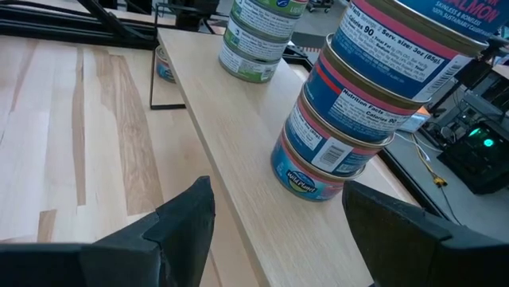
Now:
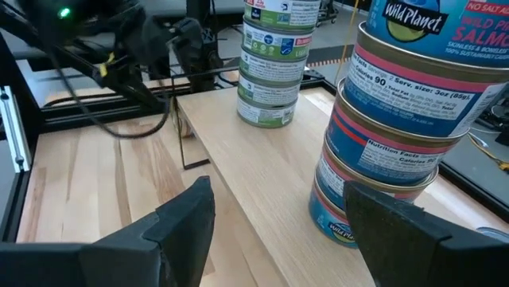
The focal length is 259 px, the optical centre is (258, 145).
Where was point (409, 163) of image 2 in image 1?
[373, 119]
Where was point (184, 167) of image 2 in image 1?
[151, 106]
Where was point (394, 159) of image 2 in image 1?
[361, 112]
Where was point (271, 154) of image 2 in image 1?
[244, 104]
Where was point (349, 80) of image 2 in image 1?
[339, 31]
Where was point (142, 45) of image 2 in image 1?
moved
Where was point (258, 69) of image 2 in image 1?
[250, 16]
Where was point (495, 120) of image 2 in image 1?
[441, 140]
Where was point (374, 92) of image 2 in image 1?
[360, 42]
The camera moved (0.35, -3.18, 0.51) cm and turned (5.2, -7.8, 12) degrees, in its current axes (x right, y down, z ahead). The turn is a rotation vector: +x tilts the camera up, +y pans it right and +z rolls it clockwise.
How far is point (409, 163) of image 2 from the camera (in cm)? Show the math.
Same point in image 1: (373, 119)
Lens distortion: small
Without the rotation = (373, 119) rotated by (-5.2, 7.8, -12) degrees = (410, 113)
Shift in y = 113 - 163 = -50 px
Pixels from centre = 113 - 145 = -32 px
Depth = (focal length × move down - pixels from centre × move ahead) / shift = (259 × (-3.18) - (-32) × 0.51) / (-50) = (-823.62 - (-16.32)) / (-50) = -807.3 / (-50) = 16.1 cm
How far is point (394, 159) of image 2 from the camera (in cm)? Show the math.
Same point in image 1: (361, 112)
Lens distortion: small
Without the rotation = (361, 112) rotated by (-5.2, 7.8, -12) degrees = (395, 109)
Shift in y = 109 - 159 = -50 px
Pixels from centre = 109 - 145 = -36 px
Depth = (focal length × move down - pixels from centre × move ahead) / shift = (259 × (-3.18) - (-36) × 0.51) / (-50) = (-823.62 - (-18.36)) / (-50) = -805.26 / (-50) = 16.1 cm
